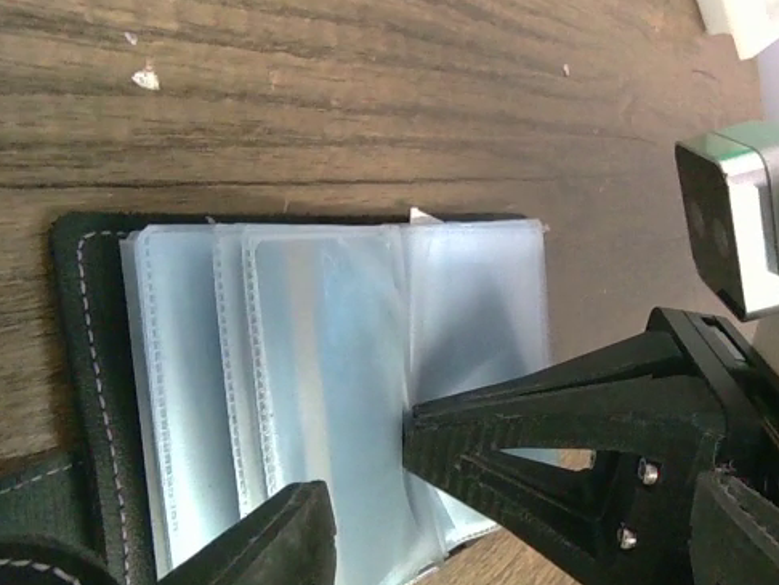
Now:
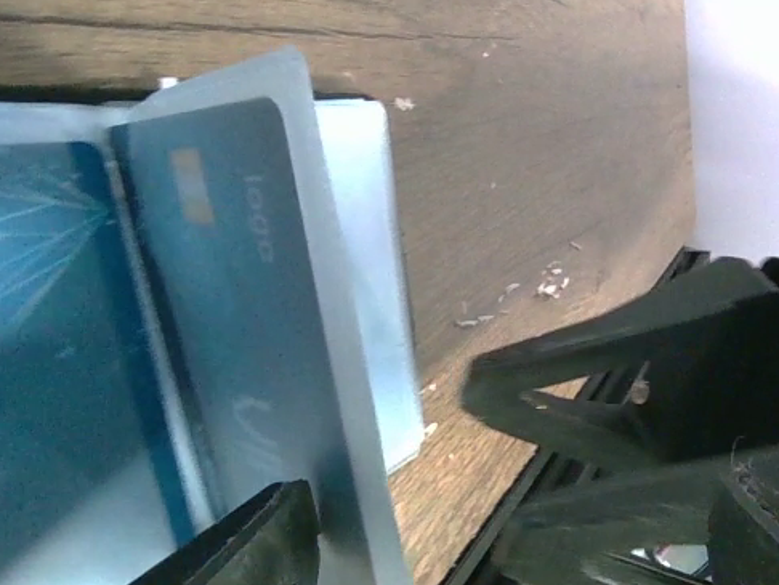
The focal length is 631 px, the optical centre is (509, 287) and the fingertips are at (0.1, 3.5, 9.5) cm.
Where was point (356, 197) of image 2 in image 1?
[520, 295]
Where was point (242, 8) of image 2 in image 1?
[452, 167]
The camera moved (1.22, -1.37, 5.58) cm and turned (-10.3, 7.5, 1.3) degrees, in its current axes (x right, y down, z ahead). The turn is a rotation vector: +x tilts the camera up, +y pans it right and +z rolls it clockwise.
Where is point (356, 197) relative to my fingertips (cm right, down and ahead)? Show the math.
Same point in image 1: (520, 295)
Lens distortion: small
With the camera's turn undone = (520, 295) rotated by (10.3, -7.5, -1.3) degrees = (435, 181)
Shift in x = 435 - 356 = 79 px
Pixels from centre = 435 - 509 = -74 px
Depth = (focal length × move right - pixels from centre × move ahead) / shift = (631 × 1.22 - (-74) × 5.58) / 79 = (769.82 - (-412.92)) / 79 = 1182.74 / 79 = 15.0 cm
Right of the camera = (x - centre x) × depth / focal length = (356 - 509) × 15.0 / 631 = -3.6 cm
Down from the camera = (y - centre y) × depth / focal length = (197 - 287) × 15.0 / 631 = -2.1 cm
Offset = (right, down, depth) - fingertips = (-3.6, -2.1, 15.0) - (0.1, 3.5, 9.5) = (-3.7, -5.6, 5.5) cm
Between the fingers? no
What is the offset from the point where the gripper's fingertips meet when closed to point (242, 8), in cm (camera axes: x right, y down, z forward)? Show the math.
Same point in image 1: (452, 167)
Lens distortion: small
With the camera's turn undone = (452, 167) rotated by (10.3, -7.5, -1.3) degrees = (357, 42)
Shift in x = 357 - 242 = 115 px
Pixels from centre = 357 - 509 = -152 px
Depth = (focal length × move right - pixels from centre × move ahead) / shift = (631 × 1.22 - (-152) × 5.58) / 115 = (769.82 - (-848.16)) / 115 = 1617.98 / 115 = 14.1 cm
Right of the camera = (x - centre x) × depth / focal length = (242 - 509) × 14.1 / 631 = -6.0 cm
Down from the camera = (y - centre y) × depth / focal length = (8 - 287) × 14.1 / 631 = -6.2 cm
Offset = (right, down, depth) - fingertips = (-6.0, -6.2, 14.1) - (0.1, 3.5, 9.5) = (-6.1, -9.7, 4.6) cm
Between the fingers? no
